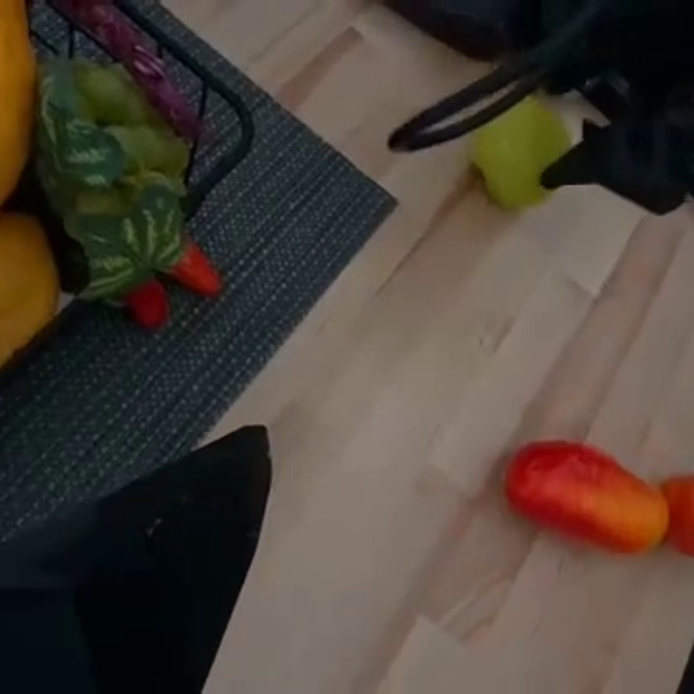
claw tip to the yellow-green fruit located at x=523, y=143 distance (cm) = 37
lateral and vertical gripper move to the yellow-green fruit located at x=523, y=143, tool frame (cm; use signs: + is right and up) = 5, 4
